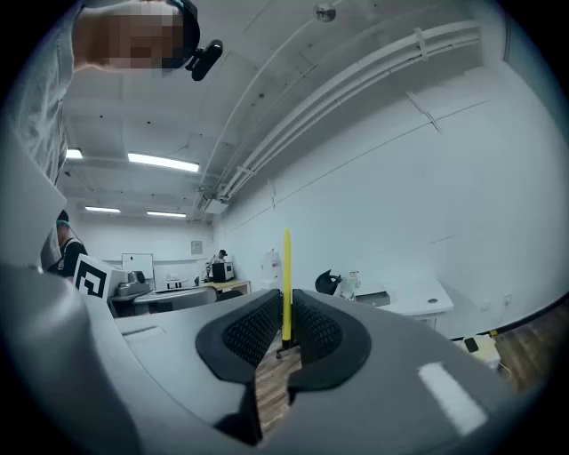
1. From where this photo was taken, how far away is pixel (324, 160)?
Pixel (324, 160) sits about 1.70 metres away.
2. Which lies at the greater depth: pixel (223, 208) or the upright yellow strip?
Pixel (223, 208) is farther.
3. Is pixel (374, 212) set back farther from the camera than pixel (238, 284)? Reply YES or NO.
NO
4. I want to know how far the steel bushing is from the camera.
I don't see any steel bushing in this image.
